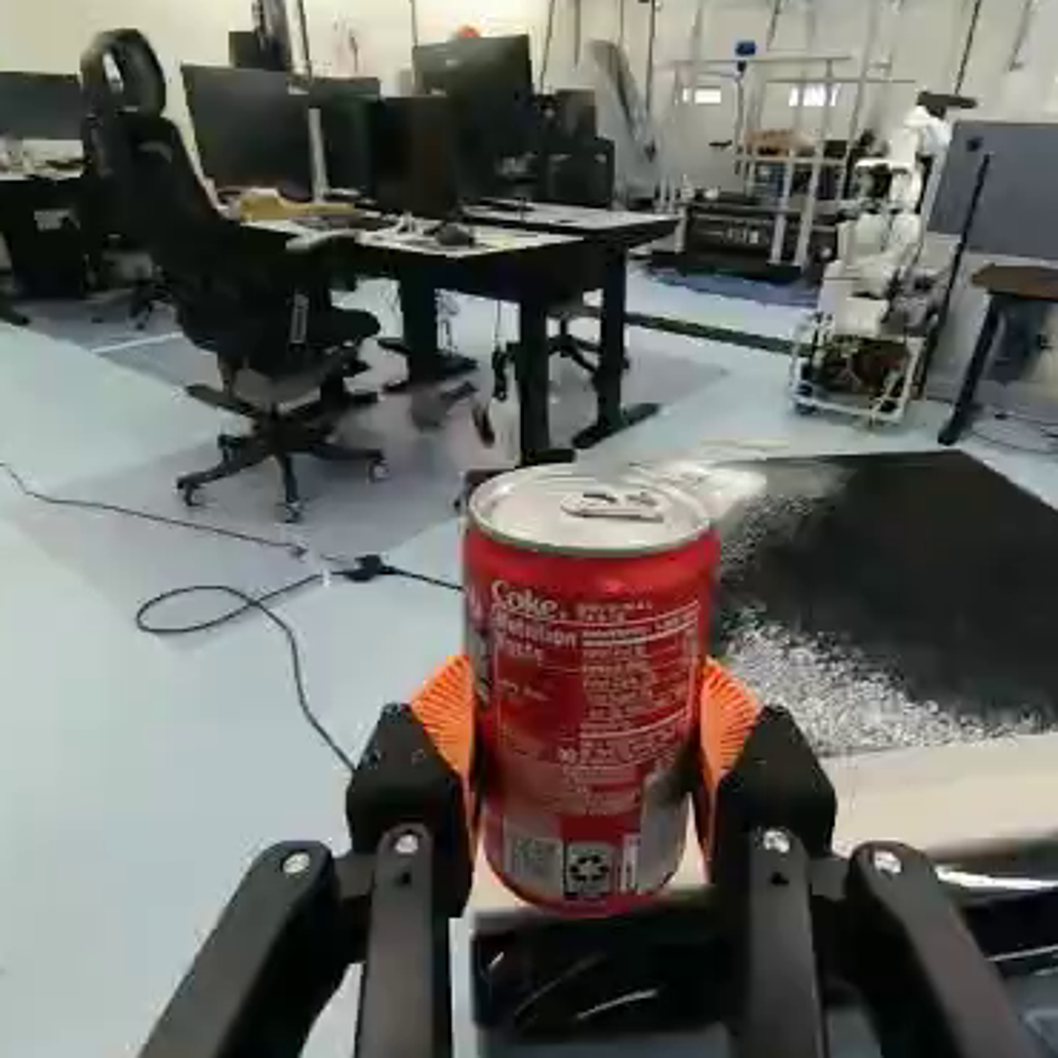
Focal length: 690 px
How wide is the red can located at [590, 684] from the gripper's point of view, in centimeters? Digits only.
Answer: 4.9
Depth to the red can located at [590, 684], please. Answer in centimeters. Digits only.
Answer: 14.2
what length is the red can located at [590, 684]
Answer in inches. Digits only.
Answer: 4.2
